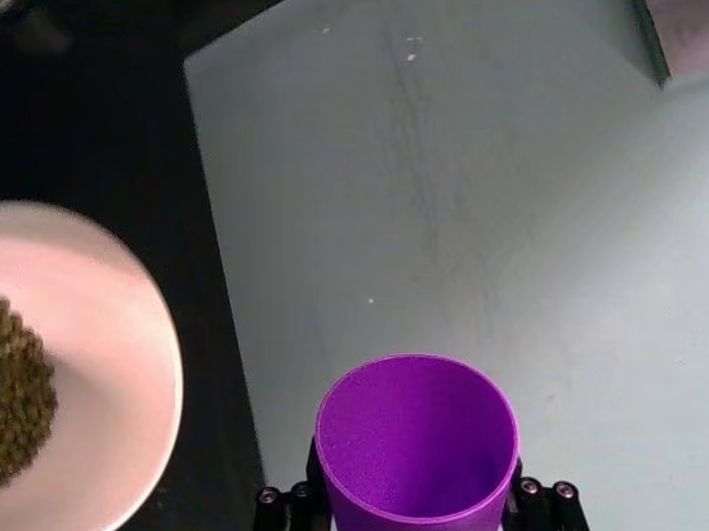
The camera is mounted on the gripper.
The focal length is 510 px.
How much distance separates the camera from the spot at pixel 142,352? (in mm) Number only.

263

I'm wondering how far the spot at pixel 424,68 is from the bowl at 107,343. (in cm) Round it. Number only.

61

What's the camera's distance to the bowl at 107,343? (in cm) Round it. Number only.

26

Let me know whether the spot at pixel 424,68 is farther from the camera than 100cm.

nope

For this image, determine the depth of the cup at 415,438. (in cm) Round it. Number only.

16

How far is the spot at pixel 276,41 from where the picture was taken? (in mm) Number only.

797

